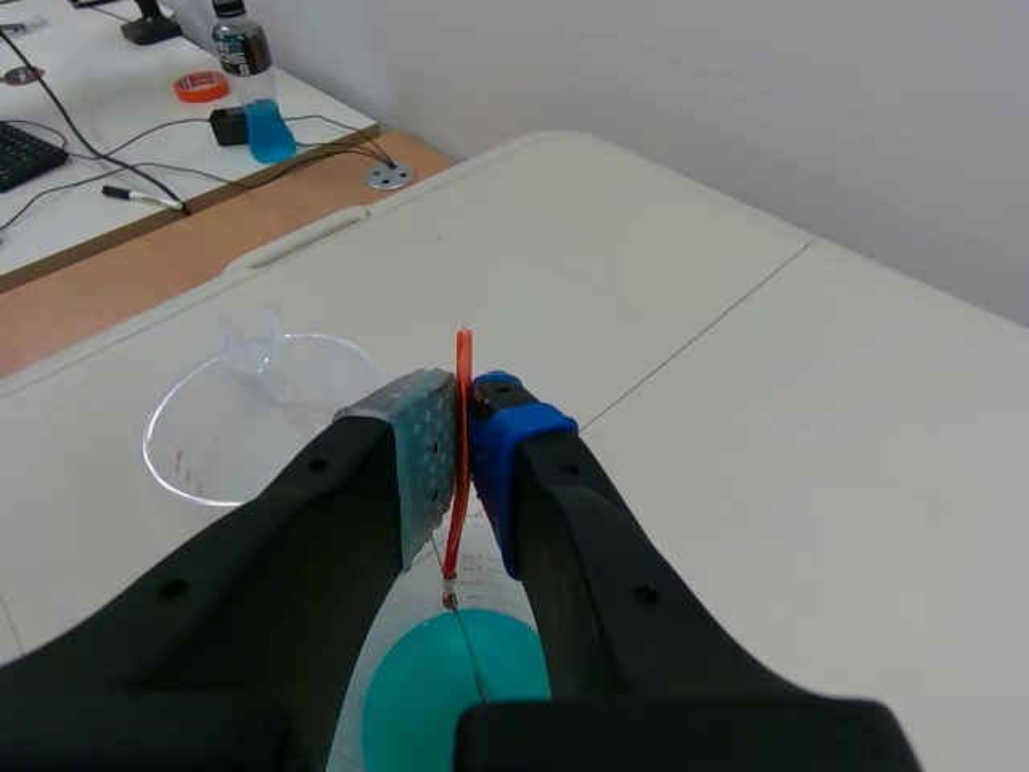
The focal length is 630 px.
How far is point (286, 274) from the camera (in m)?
0.445
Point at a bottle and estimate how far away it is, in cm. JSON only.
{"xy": [241, 41], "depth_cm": 83.3}
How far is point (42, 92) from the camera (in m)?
1.143
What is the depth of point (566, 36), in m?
0.709
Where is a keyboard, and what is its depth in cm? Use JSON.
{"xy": [26, 156], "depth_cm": 95.5}
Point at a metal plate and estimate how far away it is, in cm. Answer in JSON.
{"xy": [380, 177], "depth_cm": 94.4}
